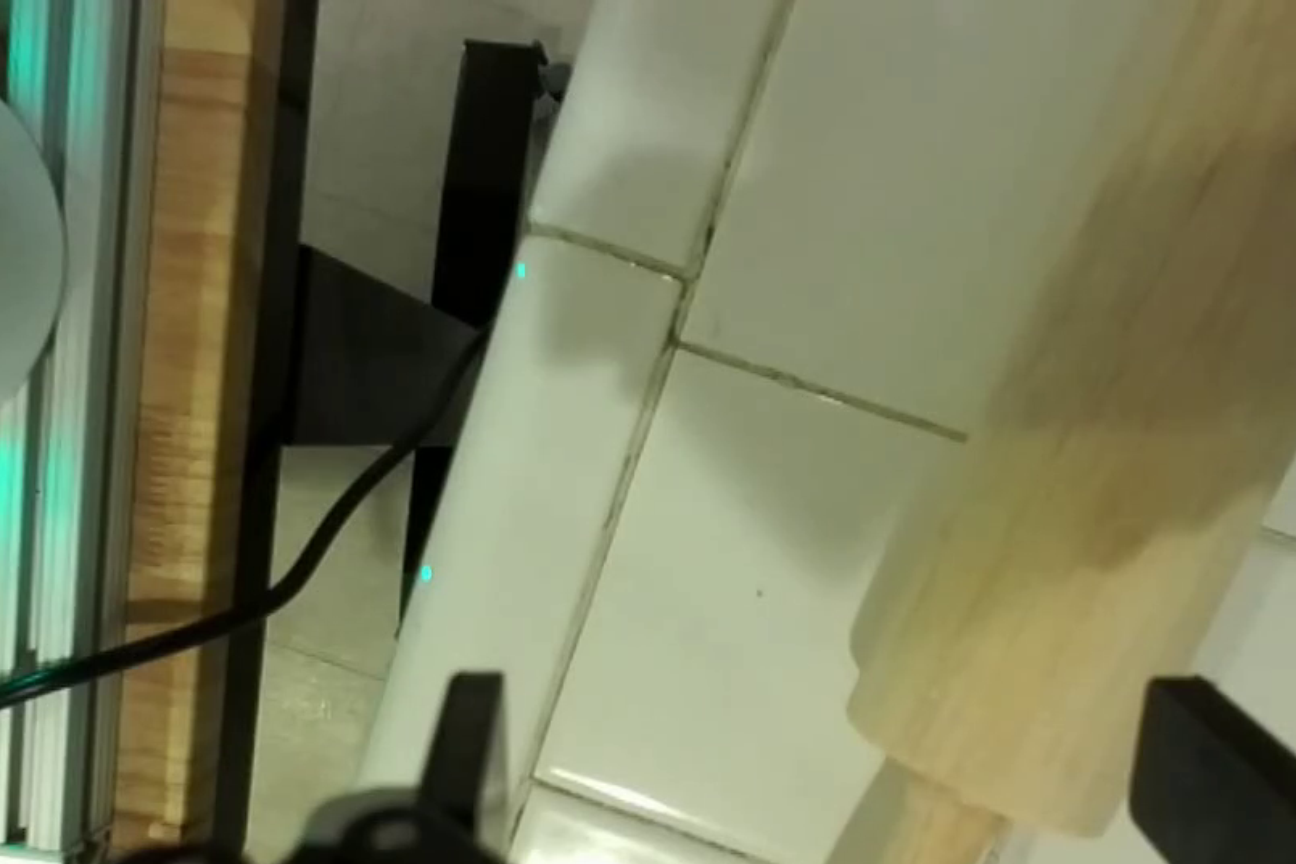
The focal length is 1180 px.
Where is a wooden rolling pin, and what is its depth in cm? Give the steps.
Pixel: (1118, 485)
Opposite edges: (994, 387), (1262, 521)
Apparent size = √((1262 − 994)² + (521 − 387)²) = 300 px
True size ≈ 5.3 cm
Distance = focal length × true size ÷ apparent size = 1180 × 5.3 ÷ 300 = 20.8 cm
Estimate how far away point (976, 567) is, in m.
0.220
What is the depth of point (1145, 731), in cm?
15.9
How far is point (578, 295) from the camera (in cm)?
27.0
